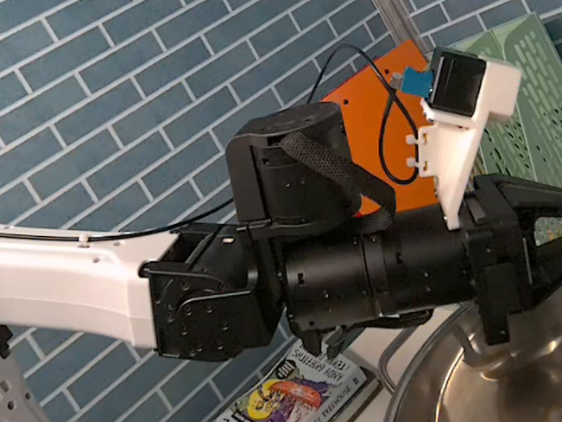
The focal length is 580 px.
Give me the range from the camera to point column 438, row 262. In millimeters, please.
329 millimeters
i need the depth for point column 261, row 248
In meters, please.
0.348 meters
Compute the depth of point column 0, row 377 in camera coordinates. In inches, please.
18.8 inches
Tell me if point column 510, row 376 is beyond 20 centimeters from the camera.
yes
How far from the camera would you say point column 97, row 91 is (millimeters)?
815 millimeters
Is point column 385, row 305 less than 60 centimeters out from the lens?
yes
